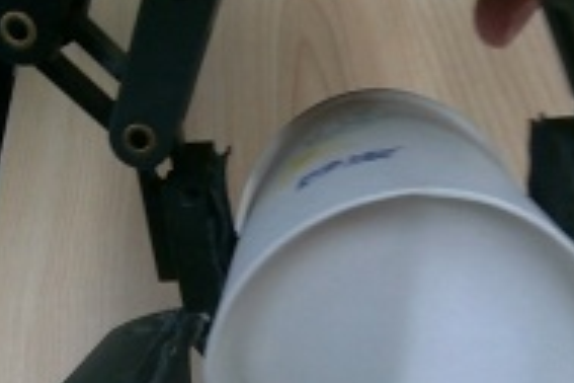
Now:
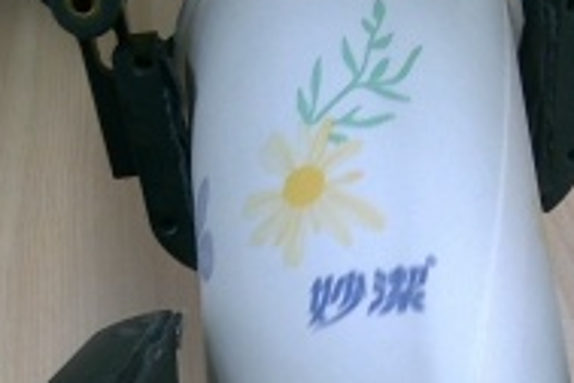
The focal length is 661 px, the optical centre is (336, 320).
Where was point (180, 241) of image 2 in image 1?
moved
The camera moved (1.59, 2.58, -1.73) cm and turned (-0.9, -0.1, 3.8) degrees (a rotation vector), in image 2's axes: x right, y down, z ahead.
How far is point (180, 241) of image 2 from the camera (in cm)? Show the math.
In image 1: it moved, so can't triangulate
Depth ≈ 11.8 cm
